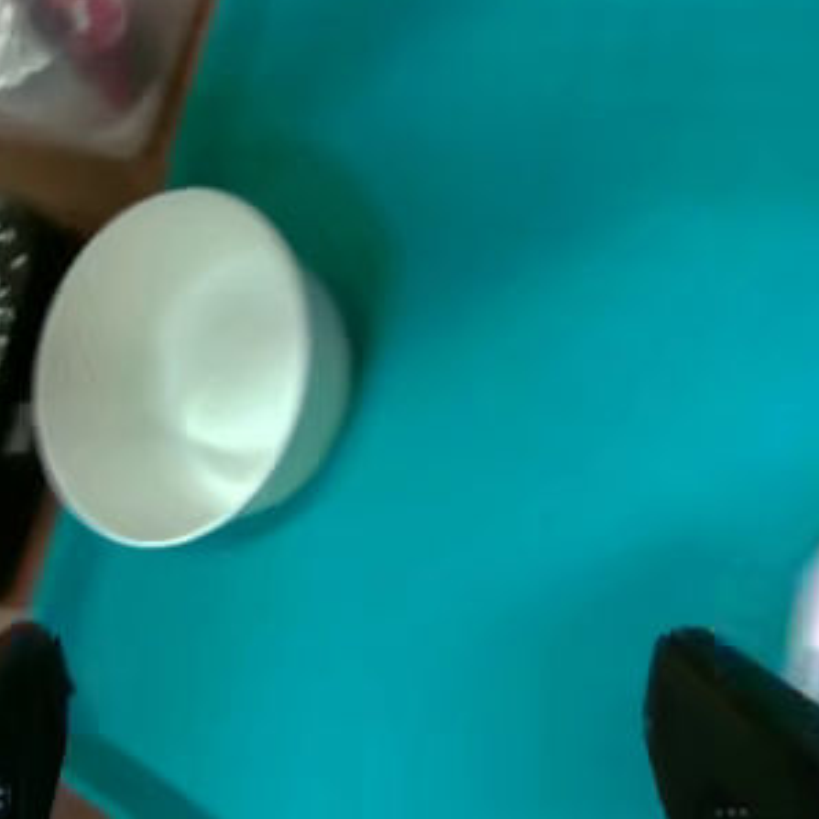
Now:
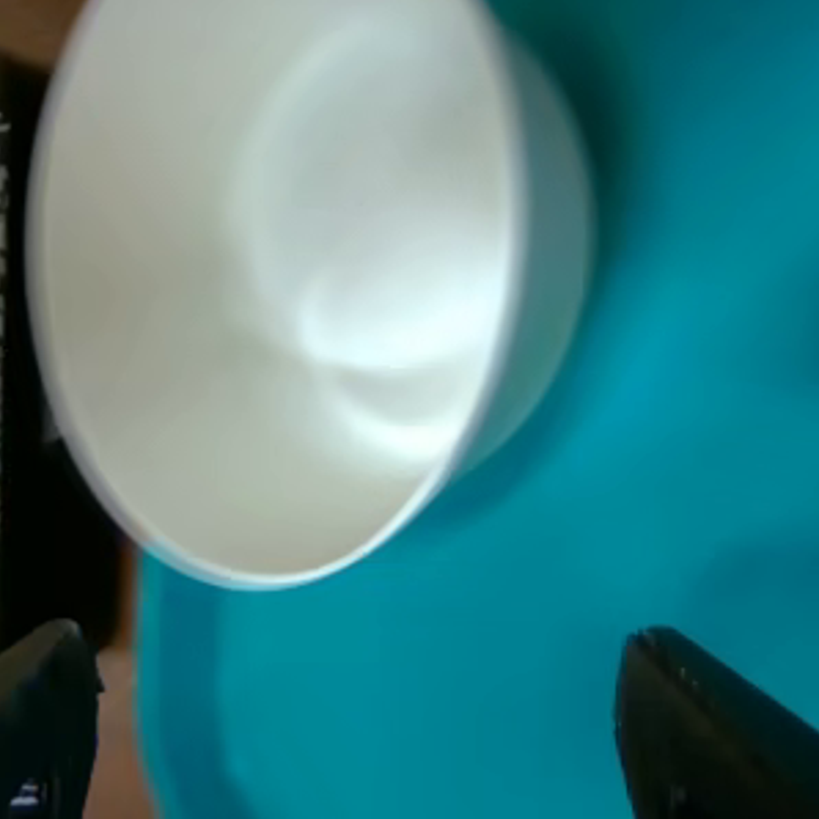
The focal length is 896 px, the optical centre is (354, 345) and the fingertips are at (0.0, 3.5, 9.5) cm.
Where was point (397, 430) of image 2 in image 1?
[222, 482]
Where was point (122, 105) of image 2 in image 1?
[106, 283]
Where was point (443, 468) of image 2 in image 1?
[243, 504]
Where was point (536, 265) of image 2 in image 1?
[308, 409]
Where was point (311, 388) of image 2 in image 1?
[181, 452]
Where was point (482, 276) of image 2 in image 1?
[281, 410]
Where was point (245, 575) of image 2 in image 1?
[131, 534]
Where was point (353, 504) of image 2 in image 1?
[191, 514]
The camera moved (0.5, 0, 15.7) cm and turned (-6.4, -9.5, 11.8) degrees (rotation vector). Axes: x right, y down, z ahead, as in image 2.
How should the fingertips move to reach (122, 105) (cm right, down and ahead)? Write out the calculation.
Same point in image 1: (106, 283)
Lens distortion: small
Corrected for the turn = (106, 283) rotated by (6.4, 9.5, -11.8) degrees = (240, 222)
Parallax in x = 240 - 122 = 118 px
Pixels from centre = 240 - 354 = -114 px
Depth = (focal length * move right - pixels from centre * move ahead) / parallax = (896 * 0.5 - (-114) * 15.7) / 118 = (448 - (-1789.8)) / 118 = 2237.8 / 118 = 19.0 cm
Right of the camera = (x - centre x) * depth / focal length = (122 - 354) * 19.0 / 896 = -4.9 cm
Down from the camera = (y - centre y) * depth / focal length = (105 - 345) * 19.0 / 896 = -5.1 cm
From the fingertips = (right, down, depth) - fingertips = (-4.9, -5.1, 19.0) - (0.0, 3.5, 9.5) = (-4.9, -8.6, 9.5) cm
Would closing now pinch that exact spot? no
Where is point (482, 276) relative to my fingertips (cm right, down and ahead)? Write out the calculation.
Same point in image 1: (281, 410)
Lens distortion: small
Corrected for the turn = (281, 410) rotated by (6.4, 9.5, -11.8) degrees = (434, 309)
Parallax in x = 434 - 482 = -48 px
Pixels from centre = 434 - 354 = 80 px
Depth = (focal length * move right - pixels from centre * move ahead) / parallax = (896 * 0.5 - 80 * 15.7) / (-48) = (448 - 1256) / (-48) = -808 / (-48) = 16.8 cm
Right of the camera = (x - centre x) * depth / focal length = (482 - 354) * 16.8 / 896 = 2.4 cm
Down from the camera = (y - centre y) * depth / focal length = (276 - 345) * 16.8 / 896 = -1.3 cm
From the fingertips = (right, down, depth) - fingertips = (2.4, -1.3, 16.8) - (0.0, 3.5, 9.5) = (2.4, -4.8, 7.3) cm
Would closing now pinch that exact spot? no
